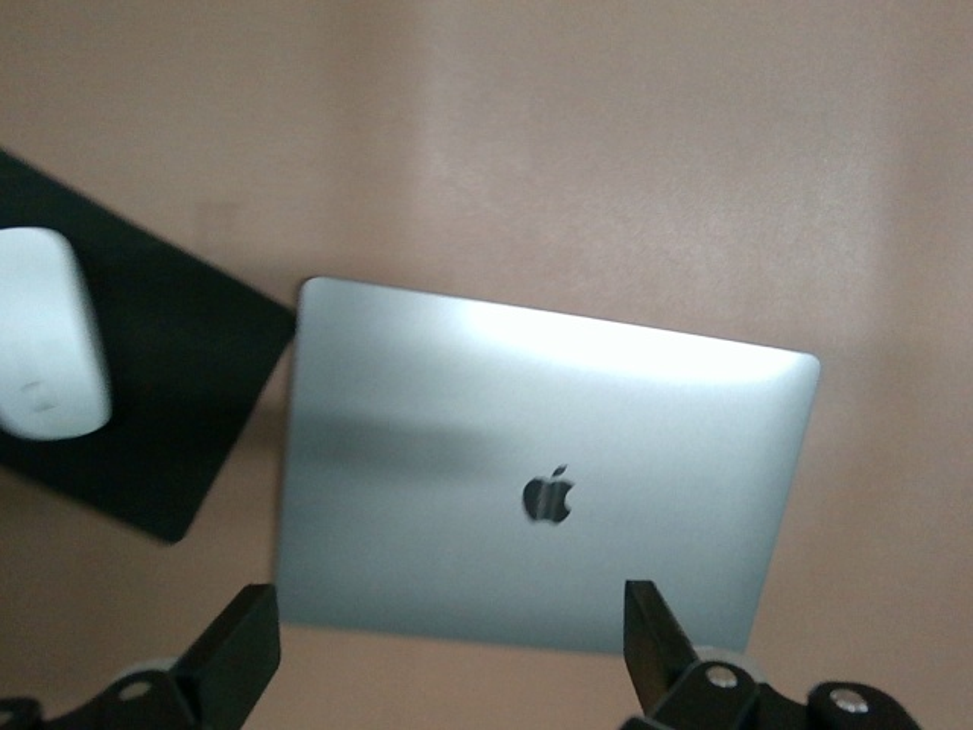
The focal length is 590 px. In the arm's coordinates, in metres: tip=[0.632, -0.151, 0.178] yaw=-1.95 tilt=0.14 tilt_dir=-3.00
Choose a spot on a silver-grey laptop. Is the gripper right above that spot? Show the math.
Silver-grey laptop: pixel (497, 463)
Going straight down, the gripper lands at: (450, 415)
Offset right in the image: about 0.027 m
Offset up in the image: about -0.030 m
Image right, in the arm's axes = (cos(yaw), sin(yaw)) = (cos(-1.95), sin(-1.95)) = (-0.370, -0.929)
Image up, in the arm's axes = (-sin(yaw), cos(yaw)) = (0.929, -0.370)
Move = offset right * image right + offset up * image up = 0.027 * (-0.370, -0.929) + (-0.030) * (0.929, -0.370) = (-0.038, -0.014) m
New position = tip + move = (0.632, -0.151) + (-0.038, -0.014) = (0.594, -0.165) m
Length of the move = sqrt((-0.038)^2 + (-0.014)^2) = 0.040 m
Lined up (within 0.02 m)? 0.040 >= 0.02, so no
